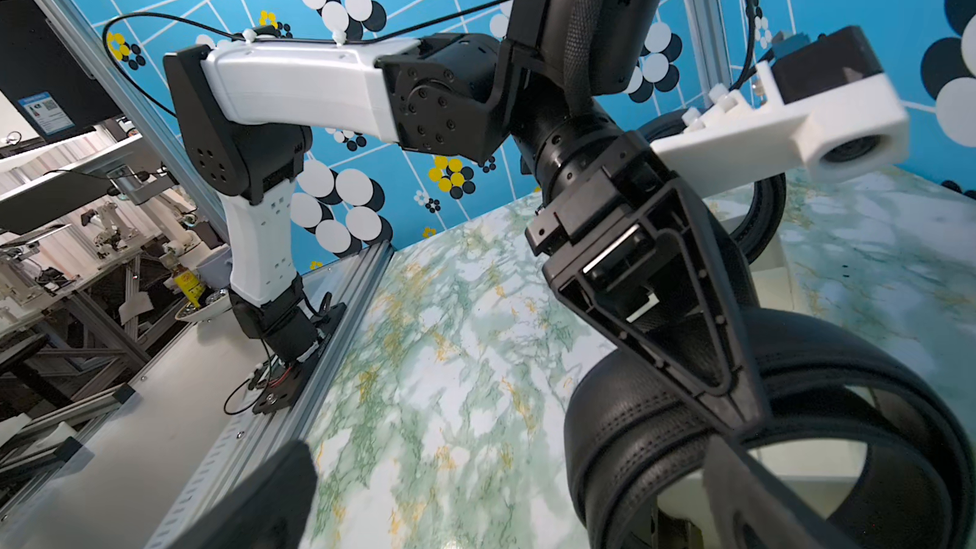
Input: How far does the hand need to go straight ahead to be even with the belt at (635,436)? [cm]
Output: 4
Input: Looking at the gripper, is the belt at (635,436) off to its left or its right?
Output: right
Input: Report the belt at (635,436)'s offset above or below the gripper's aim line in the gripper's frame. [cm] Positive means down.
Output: 4
